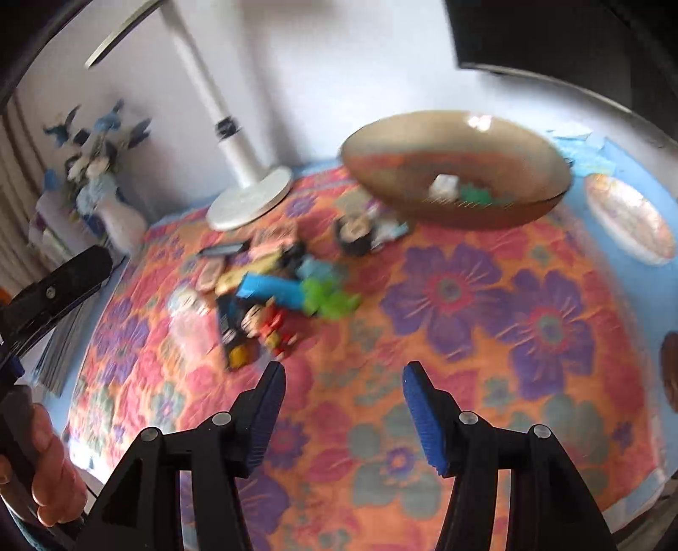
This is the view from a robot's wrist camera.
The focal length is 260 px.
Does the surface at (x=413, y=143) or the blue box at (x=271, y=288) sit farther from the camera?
the surface at (x=413, y=143)

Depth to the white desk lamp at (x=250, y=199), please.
36.9 centimeters

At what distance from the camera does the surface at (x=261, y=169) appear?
39.4 centimeters

